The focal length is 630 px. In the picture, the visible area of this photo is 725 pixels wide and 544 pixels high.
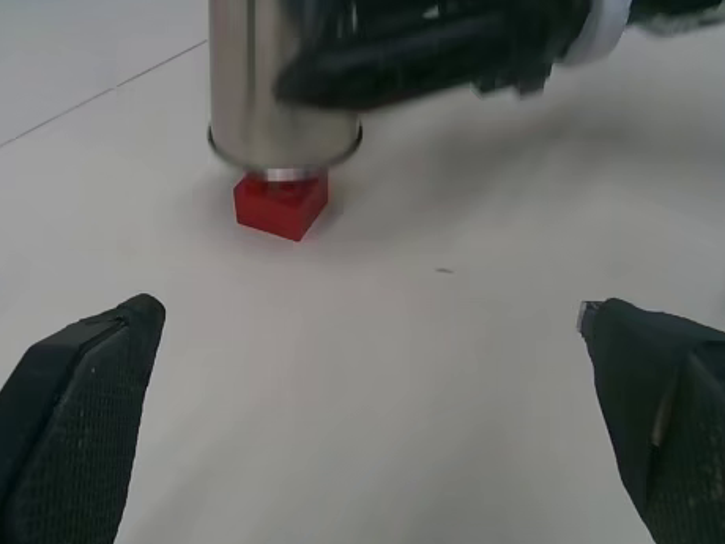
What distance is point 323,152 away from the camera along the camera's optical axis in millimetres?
244

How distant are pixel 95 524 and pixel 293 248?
0.645 ft

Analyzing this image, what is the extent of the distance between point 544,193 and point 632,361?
0.215 meters

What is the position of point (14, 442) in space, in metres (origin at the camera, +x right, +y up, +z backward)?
(-0.035, -0.017, -0.060)

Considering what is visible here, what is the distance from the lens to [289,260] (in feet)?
0.851

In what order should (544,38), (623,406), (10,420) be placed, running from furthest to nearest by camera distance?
(544,38) → (623,406) → (10,420)

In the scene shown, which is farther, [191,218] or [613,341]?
[191,218]

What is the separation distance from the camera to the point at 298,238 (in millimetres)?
266

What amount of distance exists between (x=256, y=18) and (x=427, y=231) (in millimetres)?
114

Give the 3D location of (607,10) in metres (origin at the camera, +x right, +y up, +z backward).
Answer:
(0.079, 0.085, -0.206)

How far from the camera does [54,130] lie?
325 mm

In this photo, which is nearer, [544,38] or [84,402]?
[84,402]

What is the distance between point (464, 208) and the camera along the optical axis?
283mm

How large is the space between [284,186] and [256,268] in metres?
0.037

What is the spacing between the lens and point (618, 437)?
9.1 cm

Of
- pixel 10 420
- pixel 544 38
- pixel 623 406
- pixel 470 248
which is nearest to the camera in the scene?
pixel 10 420

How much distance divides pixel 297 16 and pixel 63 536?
18.2 centimetres

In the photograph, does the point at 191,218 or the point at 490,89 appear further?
the point at 191,218

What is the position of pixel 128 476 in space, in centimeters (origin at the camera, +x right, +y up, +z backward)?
(-3.3, -2.9, -8.5)

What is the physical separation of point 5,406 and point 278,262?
0.195 m

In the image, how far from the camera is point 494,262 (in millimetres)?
260

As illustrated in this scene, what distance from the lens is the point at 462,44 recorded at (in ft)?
0.648

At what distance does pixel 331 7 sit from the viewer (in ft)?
0.683
